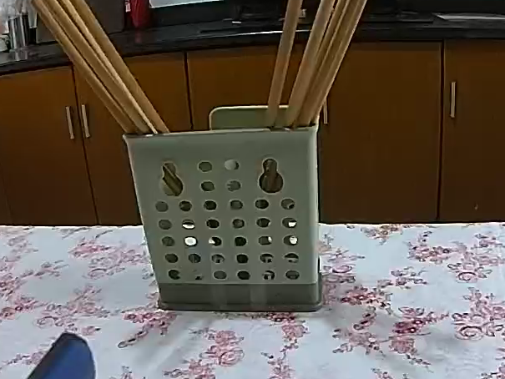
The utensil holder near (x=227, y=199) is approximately 128 mm in width.
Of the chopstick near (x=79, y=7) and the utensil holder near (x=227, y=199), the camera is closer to the chopstick.
